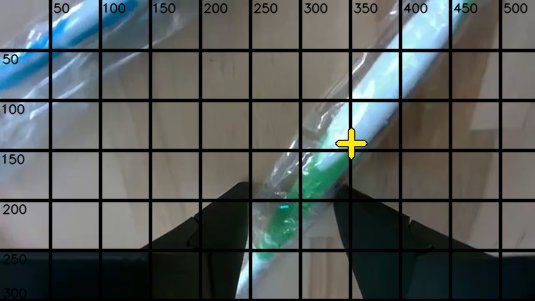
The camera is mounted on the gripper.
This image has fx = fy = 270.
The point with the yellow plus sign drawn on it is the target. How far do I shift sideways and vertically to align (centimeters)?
1.4 centimeters to the right, 3.1 centimeters up
